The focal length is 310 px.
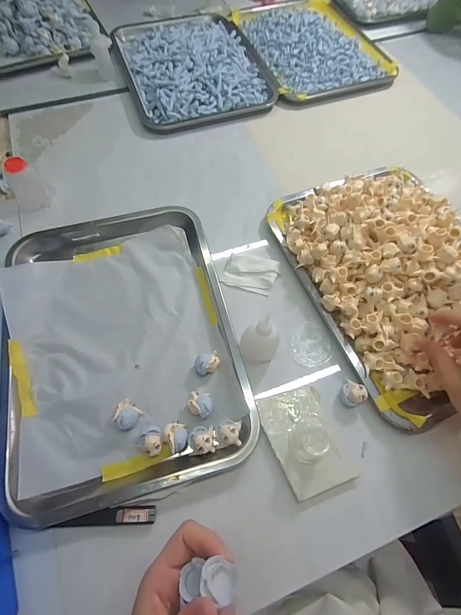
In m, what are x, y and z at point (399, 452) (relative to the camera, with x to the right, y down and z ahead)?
(0.183, 0.157, 0.334)

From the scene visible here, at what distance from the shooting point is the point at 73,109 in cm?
58.5

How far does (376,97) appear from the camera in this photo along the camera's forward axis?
0.610 metres

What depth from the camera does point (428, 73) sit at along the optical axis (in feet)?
2.409

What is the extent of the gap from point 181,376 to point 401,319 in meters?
0.260

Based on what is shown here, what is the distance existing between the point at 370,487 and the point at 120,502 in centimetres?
24.9

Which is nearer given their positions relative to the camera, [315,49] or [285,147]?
[285,147]

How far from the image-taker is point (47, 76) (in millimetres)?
623

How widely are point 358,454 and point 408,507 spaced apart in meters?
0.065

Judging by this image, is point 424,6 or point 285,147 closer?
point 285,147

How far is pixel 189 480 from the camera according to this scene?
12.17 inches

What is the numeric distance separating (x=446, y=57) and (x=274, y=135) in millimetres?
533

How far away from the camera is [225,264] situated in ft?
1.424

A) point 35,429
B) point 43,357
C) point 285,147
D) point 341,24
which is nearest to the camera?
point 35,429

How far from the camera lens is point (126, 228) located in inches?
17.92

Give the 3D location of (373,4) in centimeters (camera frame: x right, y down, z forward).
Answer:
(33.4, -70.7, 72.2)

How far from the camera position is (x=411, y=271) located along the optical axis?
36.4 centimetres

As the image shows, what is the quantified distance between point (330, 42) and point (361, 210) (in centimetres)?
48.1

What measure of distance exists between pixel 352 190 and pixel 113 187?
0.375m

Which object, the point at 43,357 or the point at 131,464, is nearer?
the point at 131,464

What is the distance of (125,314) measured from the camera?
395 millimetres

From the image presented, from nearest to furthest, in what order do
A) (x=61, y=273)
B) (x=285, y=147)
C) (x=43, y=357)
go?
(x=43, y=357) < (x=61, y=273) < (x=285, y=147)

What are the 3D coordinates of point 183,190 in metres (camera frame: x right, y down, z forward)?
(-0.078, -0.192, 0.508)
